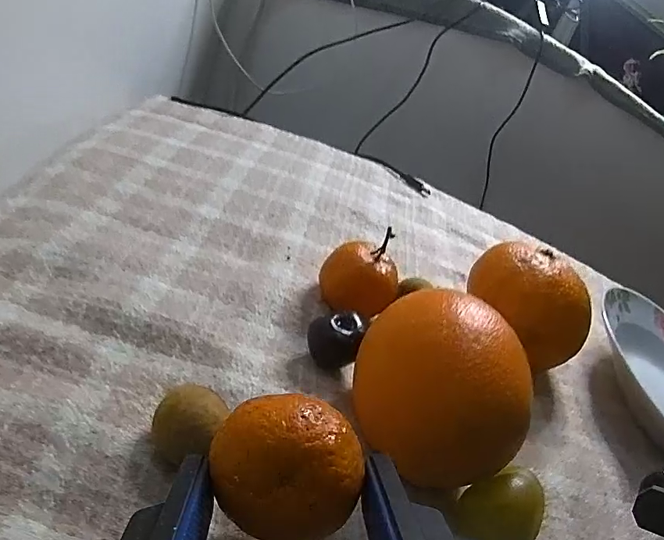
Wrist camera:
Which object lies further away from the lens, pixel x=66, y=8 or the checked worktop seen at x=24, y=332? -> pixel x=66, y=8
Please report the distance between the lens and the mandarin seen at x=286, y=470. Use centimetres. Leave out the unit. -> 9.8
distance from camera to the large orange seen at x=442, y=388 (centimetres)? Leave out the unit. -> 14.1
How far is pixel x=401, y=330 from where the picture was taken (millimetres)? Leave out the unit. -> 157
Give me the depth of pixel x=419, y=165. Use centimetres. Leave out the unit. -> 67.2
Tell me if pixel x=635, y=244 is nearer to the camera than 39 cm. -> No.
